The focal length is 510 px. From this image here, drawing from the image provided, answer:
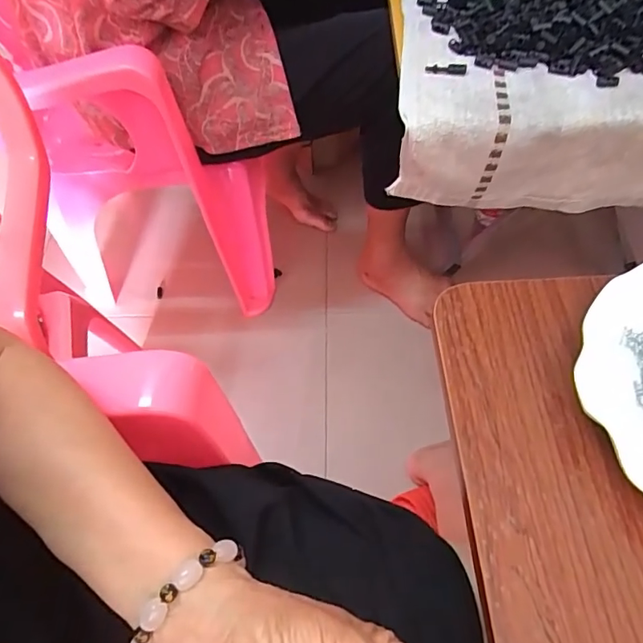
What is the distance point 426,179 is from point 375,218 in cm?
31.7

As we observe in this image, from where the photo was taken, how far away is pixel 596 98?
0.49 metres

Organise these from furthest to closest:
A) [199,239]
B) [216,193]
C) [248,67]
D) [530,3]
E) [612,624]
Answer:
[199,239] → [216,193] → [248,67] → [530,3] → [612,624]

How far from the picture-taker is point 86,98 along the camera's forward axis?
0.61 m

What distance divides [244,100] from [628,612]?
1.994 ft

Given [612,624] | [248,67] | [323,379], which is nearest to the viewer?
[612,624]

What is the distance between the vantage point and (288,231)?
1.04m

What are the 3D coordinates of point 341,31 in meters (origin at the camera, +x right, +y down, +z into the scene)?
(0.025, -0.363, 0.632)

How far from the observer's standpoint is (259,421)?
855mm

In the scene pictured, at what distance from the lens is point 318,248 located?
1.05 m

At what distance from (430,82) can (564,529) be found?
0.43m

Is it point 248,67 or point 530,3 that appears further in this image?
point 248,67

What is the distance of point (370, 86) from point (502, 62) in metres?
0.16

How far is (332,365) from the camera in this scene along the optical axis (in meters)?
0.88

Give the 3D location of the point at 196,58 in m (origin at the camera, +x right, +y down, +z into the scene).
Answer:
(-0.146, -0.308, 0.593)

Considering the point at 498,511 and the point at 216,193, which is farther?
the point at 216,193

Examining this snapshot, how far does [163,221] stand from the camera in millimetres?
1026

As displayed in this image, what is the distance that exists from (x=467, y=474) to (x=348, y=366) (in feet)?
1.95

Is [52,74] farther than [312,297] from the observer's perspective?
No

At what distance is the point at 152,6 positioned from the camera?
0.54 m

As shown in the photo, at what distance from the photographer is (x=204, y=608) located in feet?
0.74

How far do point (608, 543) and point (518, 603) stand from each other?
0.188ft

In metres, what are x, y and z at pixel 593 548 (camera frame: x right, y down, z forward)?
(0.138, 0.115, 0.256)
